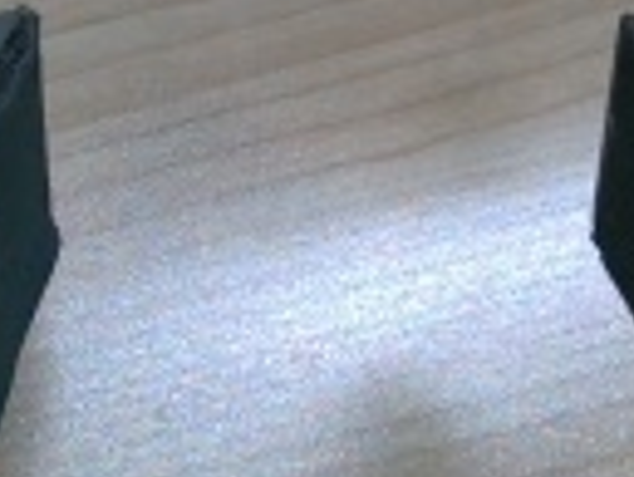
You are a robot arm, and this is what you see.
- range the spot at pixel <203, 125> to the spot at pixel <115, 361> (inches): 1.3
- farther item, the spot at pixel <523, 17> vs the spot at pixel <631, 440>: spot at pixel <523, 17>
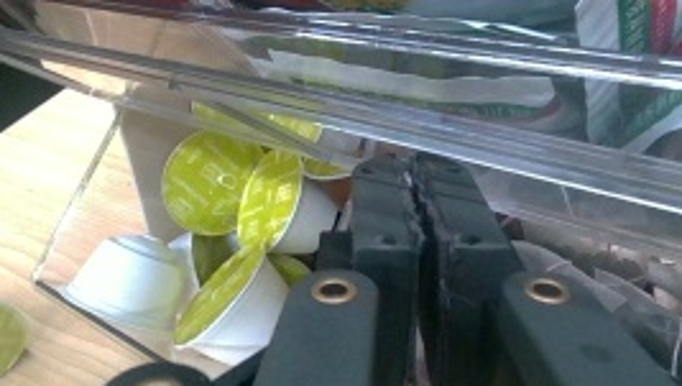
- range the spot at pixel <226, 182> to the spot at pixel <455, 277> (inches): 7.7
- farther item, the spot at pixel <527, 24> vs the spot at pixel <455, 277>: spot at pixel <527, 24>
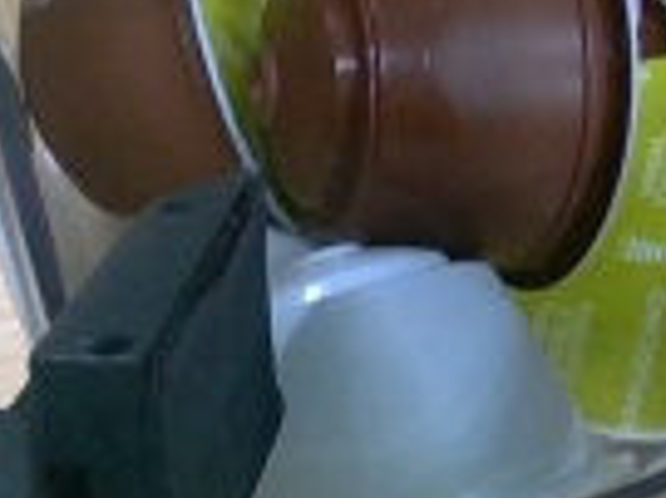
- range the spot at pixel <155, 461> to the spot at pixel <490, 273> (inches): 2.3
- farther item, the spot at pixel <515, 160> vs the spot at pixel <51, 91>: spot at pixel <51, 91>
